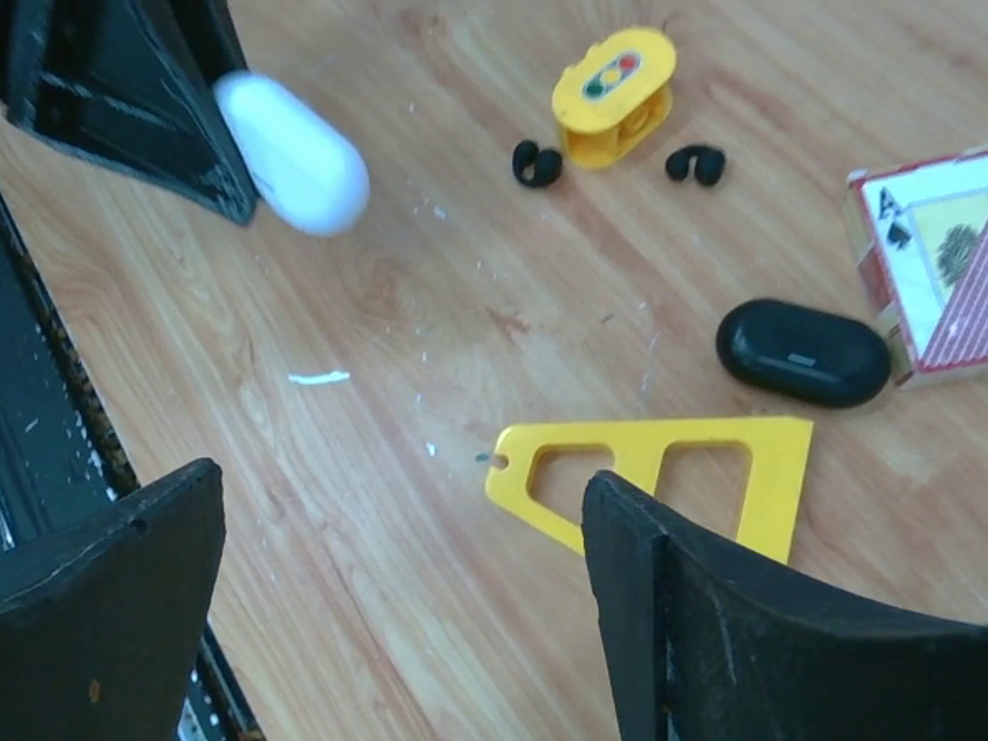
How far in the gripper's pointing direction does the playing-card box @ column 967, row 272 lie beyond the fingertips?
136 mm

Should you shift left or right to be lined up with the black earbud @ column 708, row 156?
right

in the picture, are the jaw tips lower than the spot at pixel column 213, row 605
no

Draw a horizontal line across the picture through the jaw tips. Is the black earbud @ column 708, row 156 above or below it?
above

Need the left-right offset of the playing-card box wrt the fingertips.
220 mm to the right

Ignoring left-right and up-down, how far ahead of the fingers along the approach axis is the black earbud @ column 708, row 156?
215 mm

